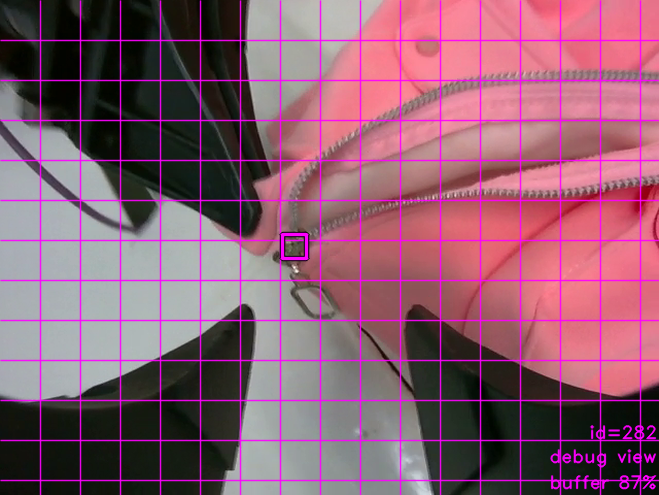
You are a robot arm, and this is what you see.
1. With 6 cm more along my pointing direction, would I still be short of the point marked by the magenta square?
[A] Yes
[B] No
B
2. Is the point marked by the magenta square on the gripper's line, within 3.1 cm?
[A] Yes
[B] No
A
